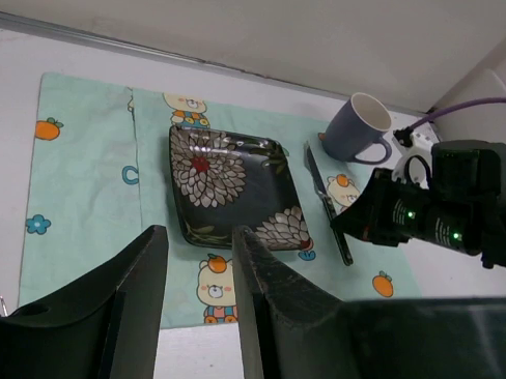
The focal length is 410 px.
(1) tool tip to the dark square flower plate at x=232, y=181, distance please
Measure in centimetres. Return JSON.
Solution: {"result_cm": 43.8}
